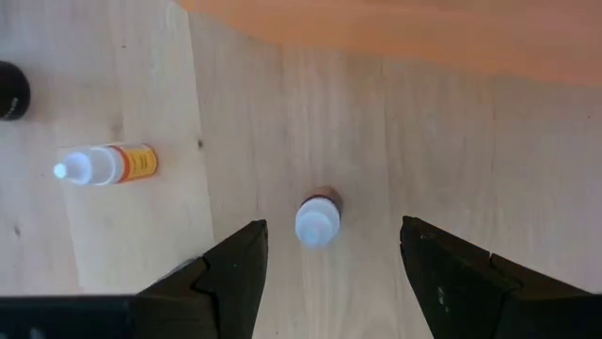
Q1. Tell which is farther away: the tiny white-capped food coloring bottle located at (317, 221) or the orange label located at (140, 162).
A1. The orange label

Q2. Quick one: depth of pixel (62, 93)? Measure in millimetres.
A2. Approx. 175 millimetres

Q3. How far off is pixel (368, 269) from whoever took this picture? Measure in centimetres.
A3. Approx. 15 centimetres

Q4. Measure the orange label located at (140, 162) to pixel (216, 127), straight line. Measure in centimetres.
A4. Approx. 4 centimetres

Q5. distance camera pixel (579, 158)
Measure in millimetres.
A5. Approx. 133 millimetres

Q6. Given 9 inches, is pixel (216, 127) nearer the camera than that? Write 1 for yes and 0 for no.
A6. 1

